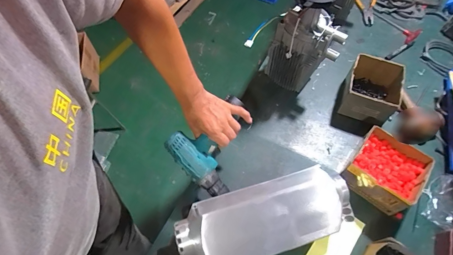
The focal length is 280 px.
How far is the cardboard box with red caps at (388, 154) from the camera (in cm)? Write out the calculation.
Opposite edges: (354, 155), (420, 194)
True size ≈ 18.4 cm
Size in the image = √((420 − 354)² + (194 − 155)²) = 77 px
Distance from the camera = focal length × true size ÷ size in the image = 280 × 18.4 ÷ 77 = 66.9 cm
